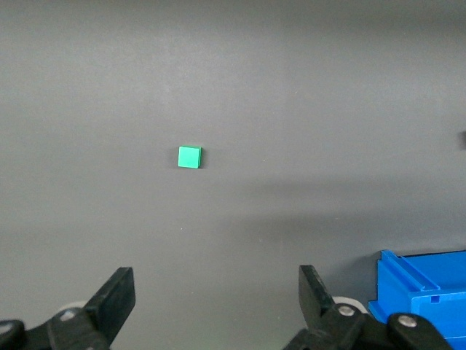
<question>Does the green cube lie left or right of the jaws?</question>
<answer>Left</answer>
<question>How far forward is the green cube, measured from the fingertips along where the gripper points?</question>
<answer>About 36.0 cm</answer>
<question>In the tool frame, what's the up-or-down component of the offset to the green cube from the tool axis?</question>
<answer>7.6 cm up</answer>
